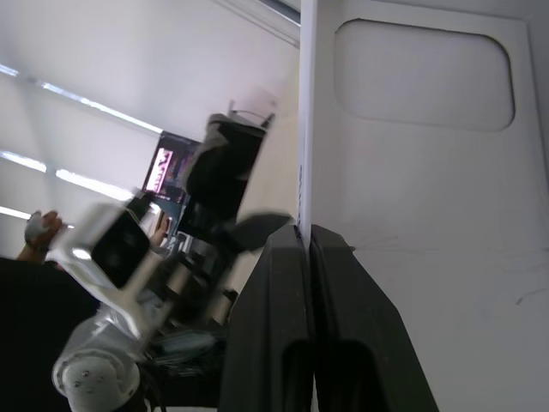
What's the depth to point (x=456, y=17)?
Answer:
About 156 millimeters
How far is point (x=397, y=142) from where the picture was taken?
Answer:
About 132 millimeters
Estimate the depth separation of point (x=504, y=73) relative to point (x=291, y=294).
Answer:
About 88 millimeters
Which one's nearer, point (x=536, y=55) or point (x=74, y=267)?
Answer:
Point (x=536, y=55)
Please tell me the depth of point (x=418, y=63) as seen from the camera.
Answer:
About 145 millimeters
